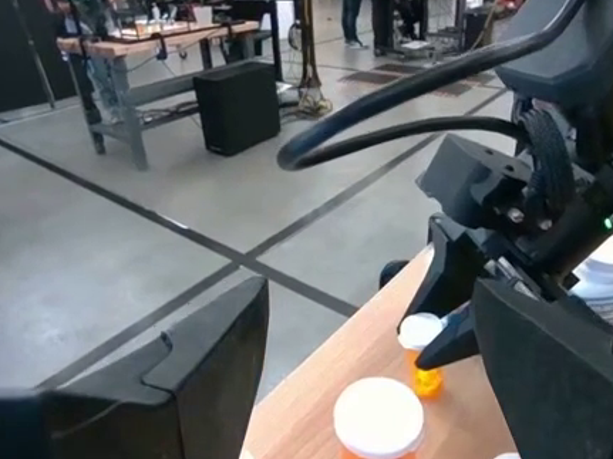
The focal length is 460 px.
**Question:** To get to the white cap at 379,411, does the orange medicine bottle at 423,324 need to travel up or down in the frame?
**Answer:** down

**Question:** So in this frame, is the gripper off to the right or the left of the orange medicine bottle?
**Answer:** left

